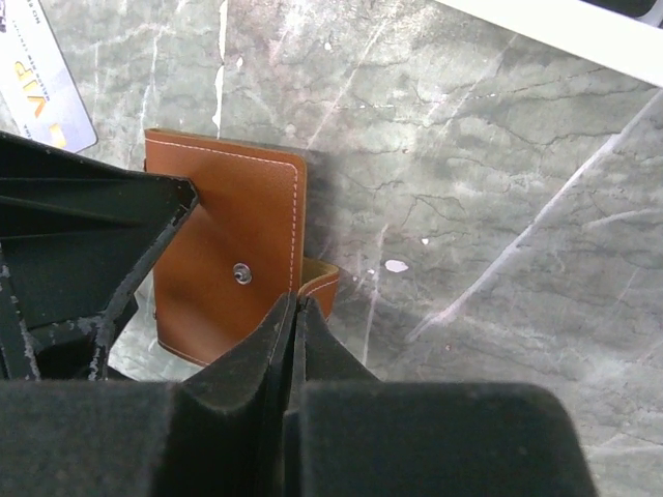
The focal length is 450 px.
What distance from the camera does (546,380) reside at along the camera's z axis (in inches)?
6.48

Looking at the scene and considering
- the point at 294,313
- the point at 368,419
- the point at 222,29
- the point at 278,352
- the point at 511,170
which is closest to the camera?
the point at 368,419

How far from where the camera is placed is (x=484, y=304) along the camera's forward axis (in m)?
0.164

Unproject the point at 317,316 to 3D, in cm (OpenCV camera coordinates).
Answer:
(-0.4, 1.8, 11.8)

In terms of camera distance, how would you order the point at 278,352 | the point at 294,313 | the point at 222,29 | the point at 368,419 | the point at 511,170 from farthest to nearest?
the point at 222,29
the point at 511,170
the point at 294,313
the point at 278,352
the point at 368,419

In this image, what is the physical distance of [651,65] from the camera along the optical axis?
0.289 ft

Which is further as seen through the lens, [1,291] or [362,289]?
[362,289]

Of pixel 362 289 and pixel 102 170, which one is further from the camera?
pixel 362 289

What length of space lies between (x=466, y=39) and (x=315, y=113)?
5.6cm

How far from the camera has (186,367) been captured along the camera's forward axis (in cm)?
24.5

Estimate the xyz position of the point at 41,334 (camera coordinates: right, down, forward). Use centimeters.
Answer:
(-6.7, 2.0, 10.1)

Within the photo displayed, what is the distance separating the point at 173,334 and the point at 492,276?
141 mm

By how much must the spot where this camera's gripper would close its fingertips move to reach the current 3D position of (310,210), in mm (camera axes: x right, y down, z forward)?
(3, -33, 29)

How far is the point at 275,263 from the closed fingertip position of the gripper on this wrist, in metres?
0.024

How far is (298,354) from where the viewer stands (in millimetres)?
91

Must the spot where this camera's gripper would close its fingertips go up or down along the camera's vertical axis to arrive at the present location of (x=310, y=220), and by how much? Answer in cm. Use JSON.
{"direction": "up", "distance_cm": 2.9}

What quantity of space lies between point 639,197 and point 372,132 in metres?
0.083

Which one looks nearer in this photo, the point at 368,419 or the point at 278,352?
the point at 368,419

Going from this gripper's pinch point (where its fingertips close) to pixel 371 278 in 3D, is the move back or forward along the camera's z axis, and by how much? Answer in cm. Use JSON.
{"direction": "forward", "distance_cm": 2.9}

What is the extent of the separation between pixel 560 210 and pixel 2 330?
15.3 centimetres

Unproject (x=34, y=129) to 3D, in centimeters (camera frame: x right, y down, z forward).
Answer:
(-15.5, -6.2, 22.6)

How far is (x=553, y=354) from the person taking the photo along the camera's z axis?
160 mm

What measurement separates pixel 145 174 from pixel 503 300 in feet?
0.449

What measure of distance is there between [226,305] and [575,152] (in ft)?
0.446

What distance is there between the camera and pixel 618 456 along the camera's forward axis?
0.164 m

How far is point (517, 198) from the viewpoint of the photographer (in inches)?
5.75

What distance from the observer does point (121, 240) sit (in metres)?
0.141
